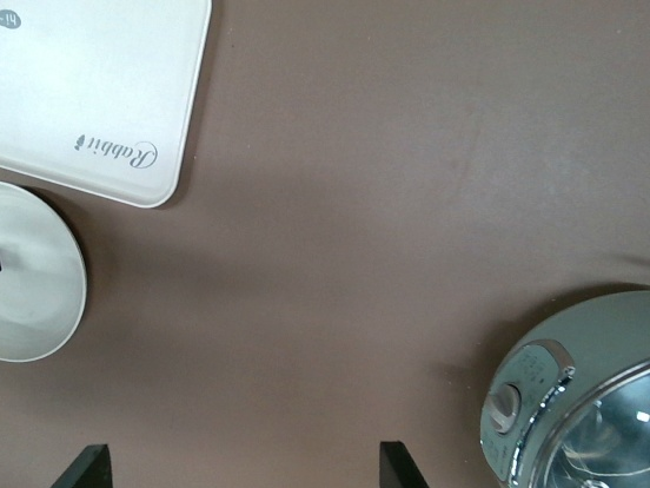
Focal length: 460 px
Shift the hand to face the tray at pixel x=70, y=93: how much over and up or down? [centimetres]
left 18.9 centimetres, up 21.4 centimetres
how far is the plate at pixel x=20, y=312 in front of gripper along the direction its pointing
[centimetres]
35.4 centimetres
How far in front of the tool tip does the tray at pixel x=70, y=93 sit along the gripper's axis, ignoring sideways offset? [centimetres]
31.1 centimetres
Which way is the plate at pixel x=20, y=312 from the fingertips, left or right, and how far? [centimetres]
left 27.6 centimetres
